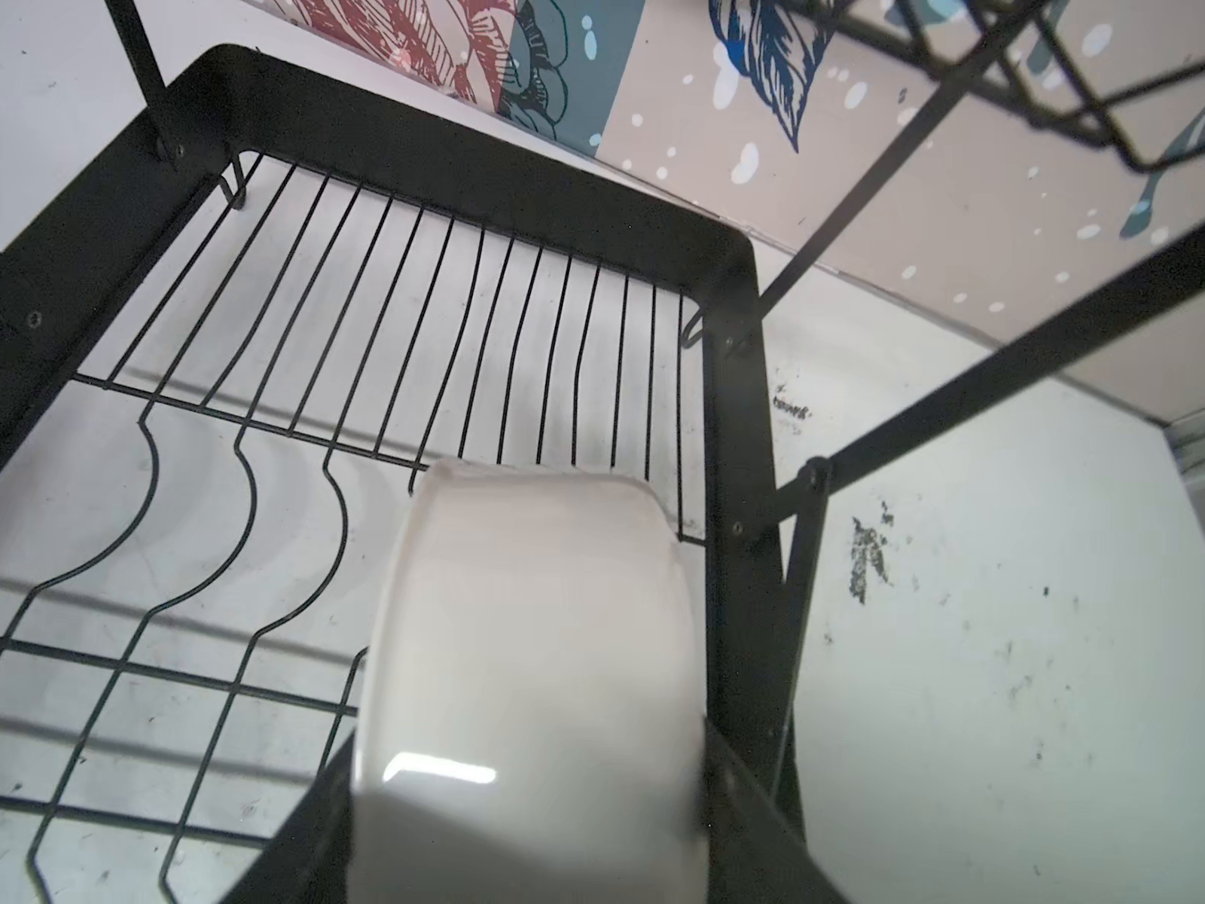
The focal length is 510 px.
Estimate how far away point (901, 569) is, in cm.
28.9
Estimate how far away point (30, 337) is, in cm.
17.1
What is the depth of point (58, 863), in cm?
15.4
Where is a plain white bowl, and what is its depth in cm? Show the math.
Position in the image: (532, 626)
Opposite edges: (364, 681), (704, 681)
Apparent span = 704 - 364 = 340 px
True span: about 5.3 cm
Depth = focal length * true span / apparent span = 510 * 5.3 / 340 = 8.0 cm
